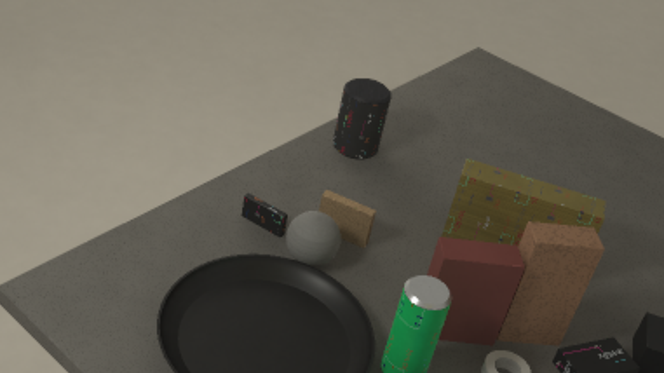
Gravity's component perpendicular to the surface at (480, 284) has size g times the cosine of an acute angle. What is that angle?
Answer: 90°
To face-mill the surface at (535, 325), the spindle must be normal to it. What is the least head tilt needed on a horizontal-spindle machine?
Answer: 0°
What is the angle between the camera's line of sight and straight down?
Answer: 54°
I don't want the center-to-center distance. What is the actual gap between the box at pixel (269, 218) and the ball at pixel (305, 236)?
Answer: 0.7 inches
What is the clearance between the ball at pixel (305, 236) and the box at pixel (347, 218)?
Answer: 1.1 inches
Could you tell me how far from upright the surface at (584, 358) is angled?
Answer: 90°
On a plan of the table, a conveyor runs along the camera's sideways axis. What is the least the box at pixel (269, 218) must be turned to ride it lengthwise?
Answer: 32°
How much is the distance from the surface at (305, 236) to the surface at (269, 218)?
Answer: 3.6 inches
